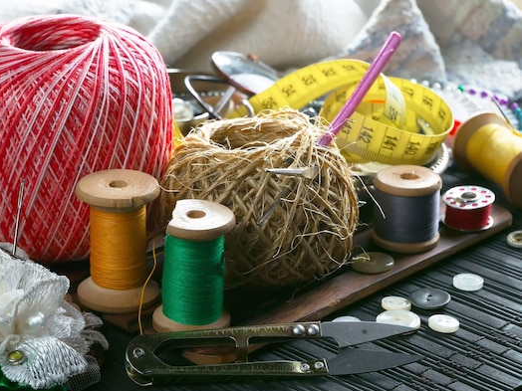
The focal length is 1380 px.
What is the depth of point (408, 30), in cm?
70.9
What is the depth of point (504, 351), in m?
0.500
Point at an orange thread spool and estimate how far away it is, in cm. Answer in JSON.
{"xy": [118, 240], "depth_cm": 51.1}
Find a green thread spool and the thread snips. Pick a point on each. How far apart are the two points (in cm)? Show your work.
Green thread spool: at (194, 268), depth ≈ 49.1 cm
Thread snips: at (249, 335), depth ≈ 49.2 cm
Offset in the image plane ≈ 3.1 cm
Depth offset = 49.2 − 49.1 = 0.1 cm
Distance = √(offset in the image plane² + depth offset²) = √(3.1² + 0.1²) = 3.1 cm
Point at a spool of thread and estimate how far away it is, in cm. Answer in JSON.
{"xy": [51, 122], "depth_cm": 51.8}
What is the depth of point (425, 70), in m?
0.716
